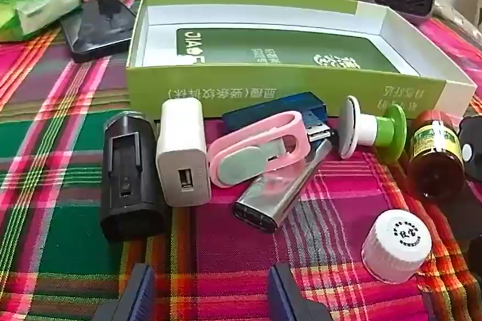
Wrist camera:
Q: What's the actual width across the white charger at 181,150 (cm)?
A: 1.9 cm
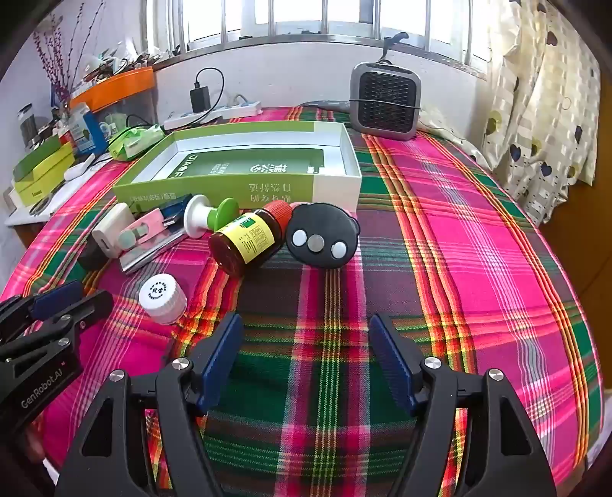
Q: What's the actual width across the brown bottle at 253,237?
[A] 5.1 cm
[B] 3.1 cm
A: B
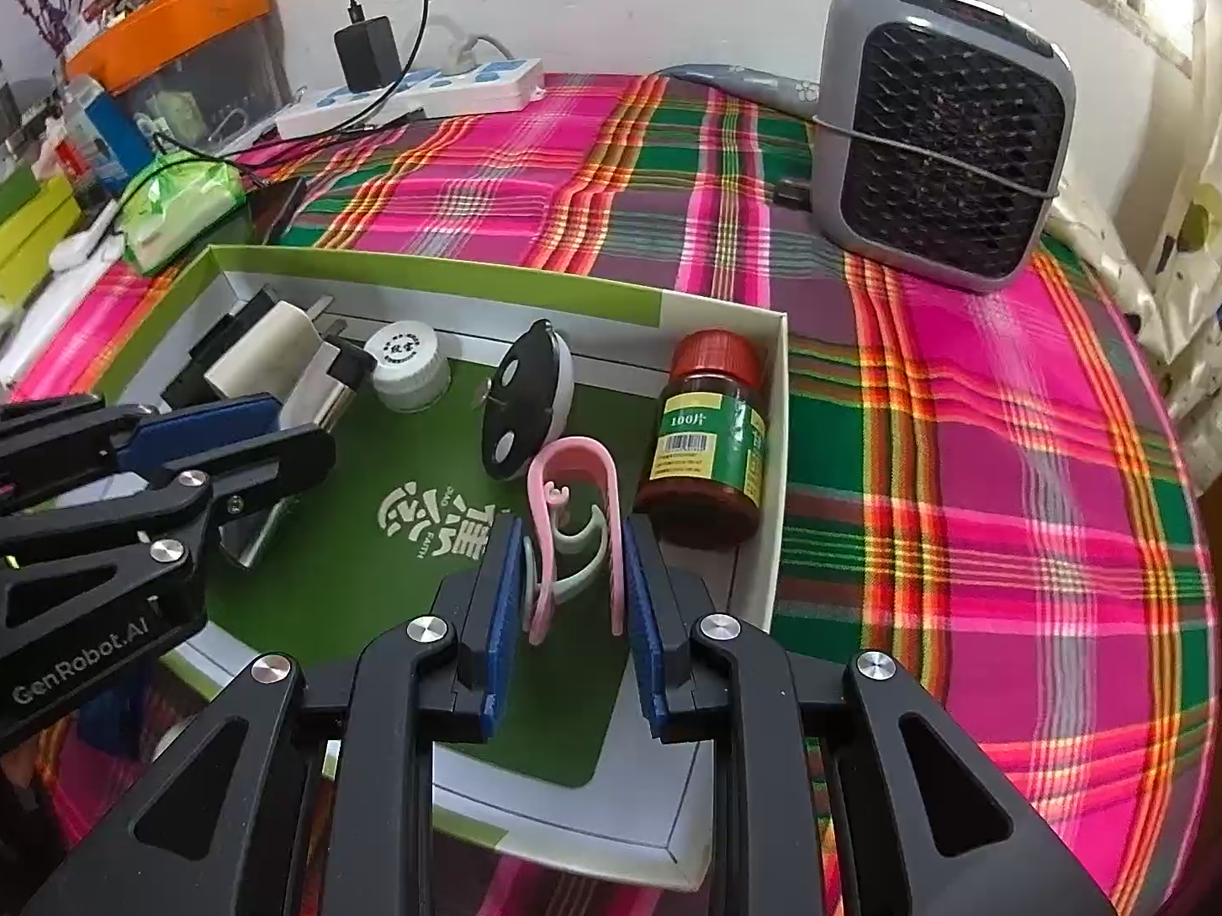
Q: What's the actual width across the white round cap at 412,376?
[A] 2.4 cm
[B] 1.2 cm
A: A
